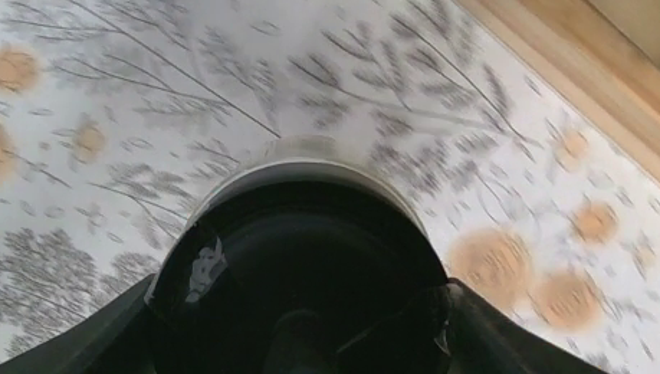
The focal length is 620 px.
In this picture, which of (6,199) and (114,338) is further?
(6,199)

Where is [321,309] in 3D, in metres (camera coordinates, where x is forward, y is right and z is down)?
(0.116, -0.002, 0.023)

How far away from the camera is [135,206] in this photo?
0.908ft

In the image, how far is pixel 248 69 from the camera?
0.277 m

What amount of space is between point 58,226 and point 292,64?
0.128 meters

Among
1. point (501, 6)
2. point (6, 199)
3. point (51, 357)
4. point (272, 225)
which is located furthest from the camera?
point (6, 199)

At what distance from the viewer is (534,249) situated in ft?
0.950

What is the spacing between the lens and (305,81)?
0.915ft

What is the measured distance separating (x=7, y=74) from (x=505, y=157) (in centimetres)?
22.6

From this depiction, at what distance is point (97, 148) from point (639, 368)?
274mm

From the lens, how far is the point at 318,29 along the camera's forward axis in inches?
10.95

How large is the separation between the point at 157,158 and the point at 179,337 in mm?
170

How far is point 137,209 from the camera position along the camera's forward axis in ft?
0.908

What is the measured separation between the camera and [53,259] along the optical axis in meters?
0.275

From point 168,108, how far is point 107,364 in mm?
193

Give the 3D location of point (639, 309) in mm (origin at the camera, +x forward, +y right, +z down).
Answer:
(294, 147, 59)

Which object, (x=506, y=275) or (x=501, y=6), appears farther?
(x=506, y=275)

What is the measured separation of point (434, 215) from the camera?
286mm

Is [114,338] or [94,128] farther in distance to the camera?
[94,128]

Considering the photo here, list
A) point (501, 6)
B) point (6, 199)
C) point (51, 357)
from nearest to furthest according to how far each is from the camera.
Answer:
1. point (51, 357)
2. point (501, 6)
3. point (6, 199)

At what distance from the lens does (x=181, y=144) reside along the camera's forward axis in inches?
10.90

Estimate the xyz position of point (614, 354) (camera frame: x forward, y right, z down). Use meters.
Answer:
(0.295, 0.136, 0.080)

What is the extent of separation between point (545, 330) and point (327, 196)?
0.692 ft
